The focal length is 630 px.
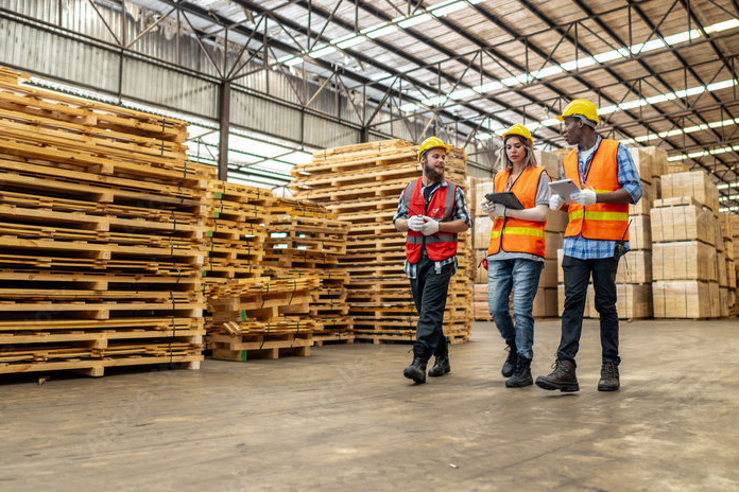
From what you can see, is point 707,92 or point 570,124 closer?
point 570,124

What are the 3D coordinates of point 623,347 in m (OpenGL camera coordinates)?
(3.26, -1.30, -7.89)

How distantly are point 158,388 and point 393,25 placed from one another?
13.8 metres

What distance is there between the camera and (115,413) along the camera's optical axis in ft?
12.6

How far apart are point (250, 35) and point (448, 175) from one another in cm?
993

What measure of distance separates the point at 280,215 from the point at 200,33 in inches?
419

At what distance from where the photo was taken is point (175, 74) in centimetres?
1683

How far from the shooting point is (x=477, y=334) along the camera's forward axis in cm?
1126

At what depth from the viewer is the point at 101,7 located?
1539 cm

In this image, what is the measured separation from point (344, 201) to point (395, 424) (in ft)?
23.4

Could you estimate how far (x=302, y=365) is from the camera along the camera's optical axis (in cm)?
654

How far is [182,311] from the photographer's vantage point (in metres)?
6.30

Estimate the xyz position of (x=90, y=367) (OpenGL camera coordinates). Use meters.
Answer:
(-2.36, -1.03, -5.61)

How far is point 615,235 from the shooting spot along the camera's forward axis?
13.6 ft

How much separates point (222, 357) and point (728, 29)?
16.0m

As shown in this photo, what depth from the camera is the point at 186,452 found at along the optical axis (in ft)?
9.24

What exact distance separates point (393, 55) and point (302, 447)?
17.8m

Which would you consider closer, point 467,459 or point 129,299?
point 467,459

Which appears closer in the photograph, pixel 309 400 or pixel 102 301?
pixel 309 400

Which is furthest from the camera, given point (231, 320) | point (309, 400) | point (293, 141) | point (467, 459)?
point (293, 141)

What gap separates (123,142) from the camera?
19.7ft

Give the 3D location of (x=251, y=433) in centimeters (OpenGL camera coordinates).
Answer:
(-58, -92, -319)

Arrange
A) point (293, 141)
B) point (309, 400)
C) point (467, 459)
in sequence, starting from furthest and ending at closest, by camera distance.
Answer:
point (293, 141) → point (309, 400) → point (467, 459)
